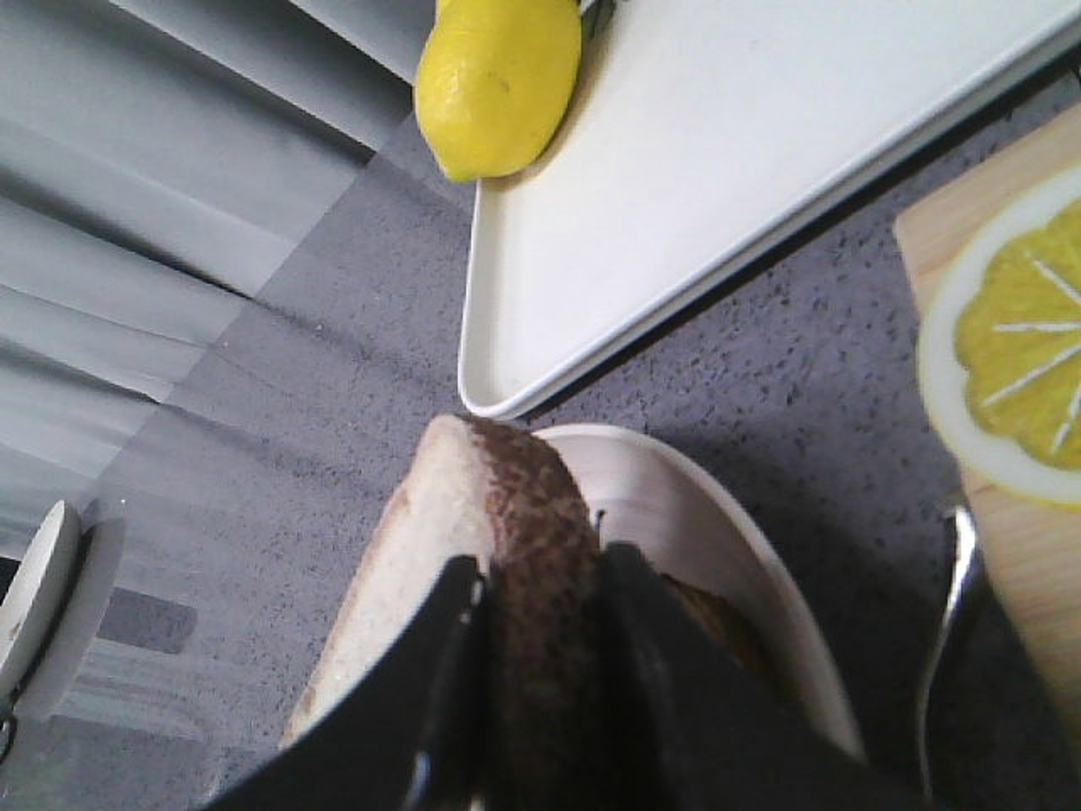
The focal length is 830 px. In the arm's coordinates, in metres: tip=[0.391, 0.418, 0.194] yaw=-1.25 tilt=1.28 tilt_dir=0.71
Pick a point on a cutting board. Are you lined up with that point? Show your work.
Cutting board: at (1031, 539)
Spot straight below the gripper: (871, 726)
Error right in the picture ≈ 0.041 m
Error up in the picture ≈ 0.013 m
Picture right, in the arm's axes = (cos(yaw), sin(yaw)) = (cos(-1.25), sin(-1.25)) = (0.315, -0.949)
Picture up, in the arm's axes = (-sin(yaw), cos(yaw)) = (0.949, 0.315)
Move = error right * picture right + error up * picture up = 0.041 * (0.315, -0.949) + 0.013 * (0.949, 0.315) = (0.025, -0.035) m
Goal = tip + move = (0.391, 0.418) + (0.025, -0.035) = (0.416, 0.383) m
Distance to move = sqrt(0.025^2 + (-0.035)^2) = 0.043 m
Lined up (within 0.02 m)? 0.043 >= 0.02, so no
